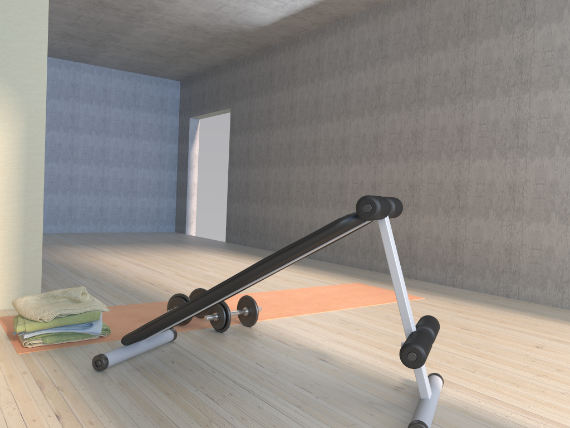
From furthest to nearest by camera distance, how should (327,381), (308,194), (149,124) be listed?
(149,124), (308,194), (327,381)

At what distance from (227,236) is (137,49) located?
9.90 ft

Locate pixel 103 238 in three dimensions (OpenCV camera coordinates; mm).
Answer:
(-2689, 368, 7325)

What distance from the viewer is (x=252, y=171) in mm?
7030

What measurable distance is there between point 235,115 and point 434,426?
6.34m

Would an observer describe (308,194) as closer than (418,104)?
No

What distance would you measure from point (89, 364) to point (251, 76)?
5.67m

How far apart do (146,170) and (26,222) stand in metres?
5.95

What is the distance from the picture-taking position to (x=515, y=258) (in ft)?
12.8

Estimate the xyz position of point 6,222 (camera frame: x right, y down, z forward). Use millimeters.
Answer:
(-1627, 47, 2889)

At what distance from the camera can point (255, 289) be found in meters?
3.86

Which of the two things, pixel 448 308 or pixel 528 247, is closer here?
pixel 448 308

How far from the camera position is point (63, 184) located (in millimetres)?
7966

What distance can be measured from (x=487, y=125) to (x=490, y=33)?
2.50 ft

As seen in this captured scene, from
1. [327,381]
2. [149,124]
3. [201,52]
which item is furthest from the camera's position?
[149,124]

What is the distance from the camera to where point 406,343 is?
1.55 m

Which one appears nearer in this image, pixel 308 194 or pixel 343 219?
pixel 343 219

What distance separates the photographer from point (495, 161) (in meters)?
4.06

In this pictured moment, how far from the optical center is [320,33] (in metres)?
5.88

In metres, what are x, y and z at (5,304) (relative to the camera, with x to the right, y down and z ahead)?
(-1.65, 0.53, 2.91)

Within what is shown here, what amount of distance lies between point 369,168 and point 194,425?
13.1 feet

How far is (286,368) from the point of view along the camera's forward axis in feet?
6.94

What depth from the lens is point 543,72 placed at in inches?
148
